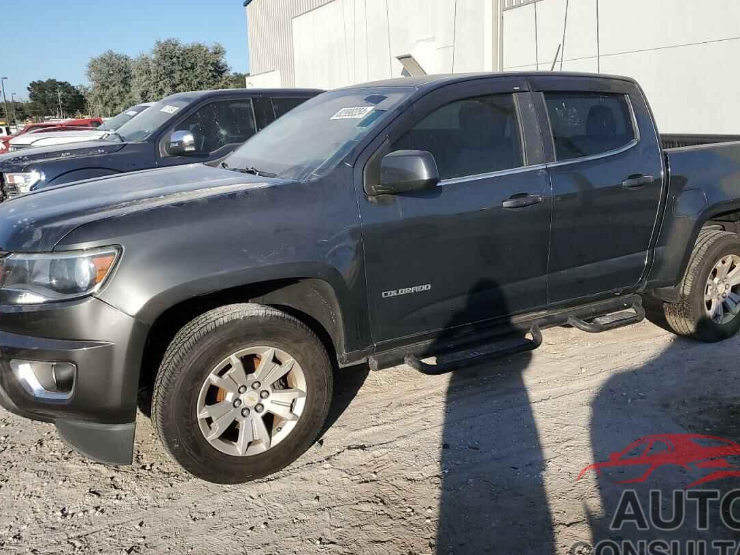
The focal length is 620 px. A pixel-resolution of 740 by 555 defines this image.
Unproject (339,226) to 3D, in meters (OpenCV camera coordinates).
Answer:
(-0.15, -0.25, 3.04)

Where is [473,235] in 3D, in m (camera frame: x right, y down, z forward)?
(0.57, -0.23, 3.39)

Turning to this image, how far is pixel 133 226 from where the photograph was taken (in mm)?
2698

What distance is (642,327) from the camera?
5.10 meters

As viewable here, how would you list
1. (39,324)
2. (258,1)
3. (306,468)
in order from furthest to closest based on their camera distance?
1. (258,1)
2. (306,468)
3. (39,324)

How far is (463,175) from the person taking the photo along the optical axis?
343cm

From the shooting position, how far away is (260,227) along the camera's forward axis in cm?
289

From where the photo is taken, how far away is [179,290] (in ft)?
8.90

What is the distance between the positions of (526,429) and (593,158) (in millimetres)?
1737

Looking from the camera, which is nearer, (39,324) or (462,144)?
(39,324)

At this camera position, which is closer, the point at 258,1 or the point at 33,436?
the point at 33,436

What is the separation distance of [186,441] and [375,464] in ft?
3.13

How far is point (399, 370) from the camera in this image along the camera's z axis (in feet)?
14.5

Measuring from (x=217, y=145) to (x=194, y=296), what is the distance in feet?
15.4

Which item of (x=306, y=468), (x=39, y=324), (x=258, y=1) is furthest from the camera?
(x=258, y=1)

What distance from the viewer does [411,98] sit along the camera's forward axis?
3370 millimetres

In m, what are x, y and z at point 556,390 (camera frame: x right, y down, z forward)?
(1.19, 0.71, 3.92)

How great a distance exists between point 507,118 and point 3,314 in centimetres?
280

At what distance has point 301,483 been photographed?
3067mm

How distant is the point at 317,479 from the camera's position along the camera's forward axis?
3.09m

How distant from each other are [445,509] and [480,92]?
228cm

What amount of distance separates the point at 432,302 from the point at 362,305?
0.44 meters

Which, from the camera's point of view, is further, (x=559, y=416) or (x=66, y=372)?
(x=559, y=416)
